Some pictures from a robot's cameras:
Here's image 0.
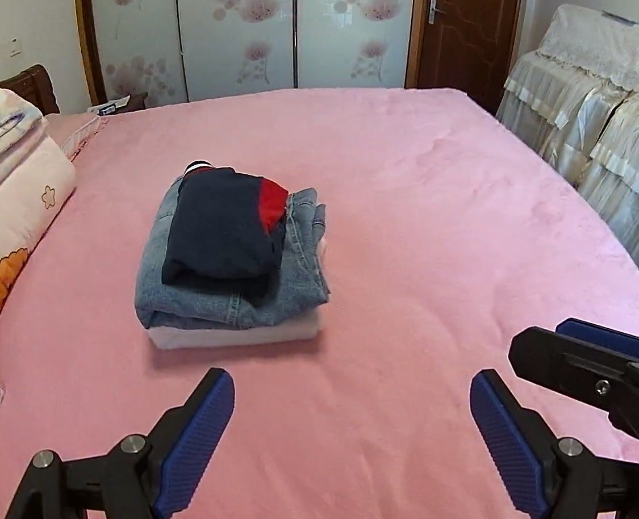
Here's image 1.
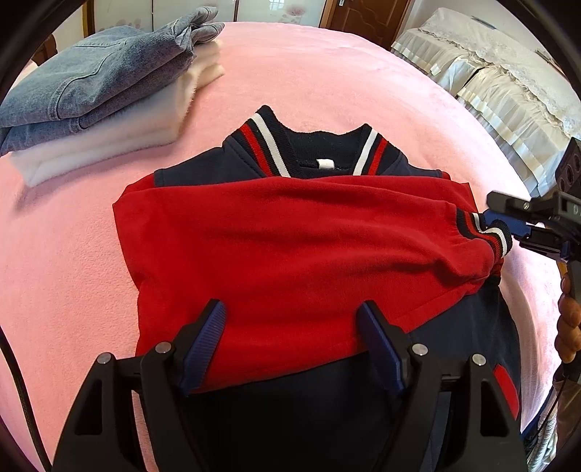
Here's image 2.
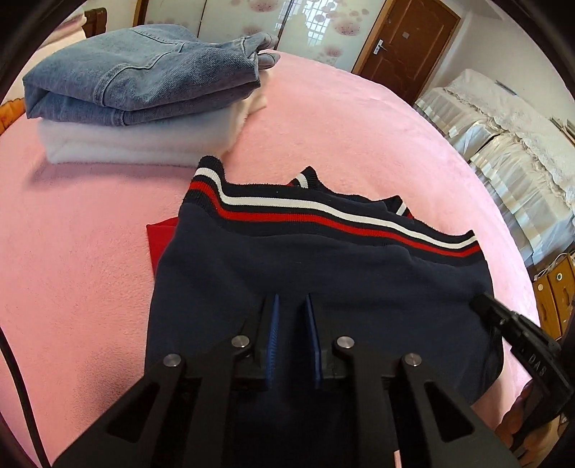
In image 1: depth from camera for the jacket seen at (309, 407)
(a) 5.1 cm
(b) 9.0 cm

b

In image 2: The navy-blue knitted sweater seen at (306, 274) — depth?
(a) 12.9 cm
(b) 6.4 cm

a

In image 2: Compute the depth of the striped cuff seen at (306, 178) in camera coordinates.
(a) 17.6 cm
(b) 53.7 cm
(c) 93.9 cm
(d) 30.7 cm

a

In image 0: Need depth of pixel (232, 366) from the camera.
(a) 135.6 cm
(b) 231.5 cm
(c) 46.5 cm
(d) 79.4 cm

c

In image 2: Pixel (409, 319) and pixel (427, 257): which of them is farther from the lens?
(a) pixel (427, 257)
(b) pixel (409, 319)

a

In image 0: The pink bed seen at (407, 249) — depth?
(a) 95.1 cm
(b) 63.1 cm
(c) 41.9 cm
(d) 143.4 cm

b

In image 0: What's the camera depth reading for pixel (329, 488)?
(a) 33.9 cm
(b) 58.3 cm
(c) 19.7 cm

a

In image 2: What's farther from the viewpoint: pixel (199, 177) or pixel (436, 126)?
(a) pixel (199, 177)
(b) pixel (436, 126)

b

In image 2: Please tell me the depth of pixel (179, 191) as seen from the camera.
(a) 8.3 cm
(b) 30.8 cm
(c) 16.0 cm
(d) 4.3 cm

c

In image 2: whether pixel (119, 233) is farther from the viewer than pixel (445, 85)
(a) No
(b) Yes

a

